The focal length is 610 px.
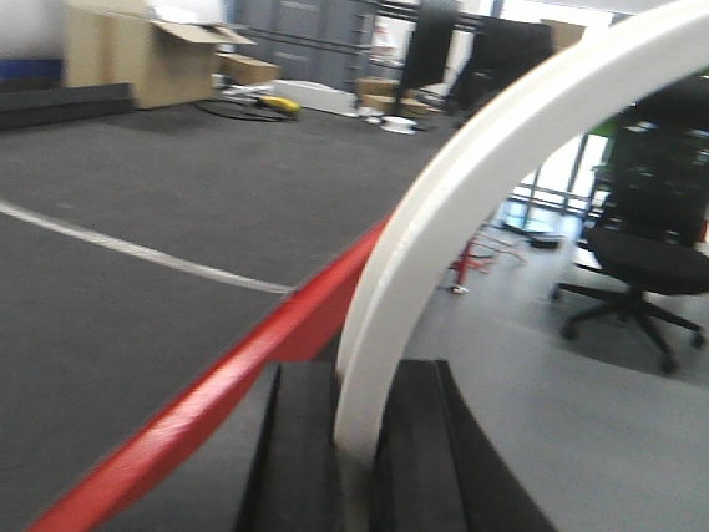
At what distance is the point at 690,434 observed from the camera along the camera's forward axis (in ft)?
10.08

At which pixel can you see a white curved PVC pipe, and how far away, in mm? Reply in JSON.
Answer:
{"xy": [484, 167], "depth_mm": 90}

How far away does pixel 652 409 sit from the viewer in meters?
3.21

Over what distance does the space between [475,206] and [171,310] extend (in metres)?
0.66

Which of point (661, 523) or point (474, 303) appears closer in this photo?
point (661, 523)

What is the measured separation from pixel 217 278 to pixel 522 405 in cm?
252.7

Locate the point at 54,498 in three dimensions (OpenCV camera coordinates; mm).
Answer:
(-213, 164, 450)

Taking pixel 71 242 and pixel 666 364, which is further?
pixel 666 364

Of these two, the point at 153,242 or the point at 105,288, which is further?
the point at 153,242

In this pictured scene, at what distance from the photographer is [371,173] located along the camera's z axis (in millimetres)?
1384

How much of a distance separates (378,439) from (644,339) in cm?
423.3

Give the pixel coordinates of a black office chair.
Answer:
(652, 242)

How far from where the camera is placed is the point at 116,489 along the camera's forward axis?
1.569 feet

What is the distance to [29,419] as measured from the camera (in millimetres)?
503

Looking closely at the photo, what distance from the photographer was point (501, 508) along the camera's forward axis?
83mm

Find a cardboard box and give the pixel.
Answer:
(136, 49)

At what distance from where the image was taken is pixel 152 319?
68.1 centimetres

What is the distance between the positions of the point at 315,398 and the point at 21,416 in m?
0.49

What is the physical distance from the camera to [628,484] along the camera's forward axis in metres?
2.66

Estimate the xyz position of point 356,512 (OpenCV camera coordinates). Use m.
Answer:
(0.000, 0.039, 0.101)
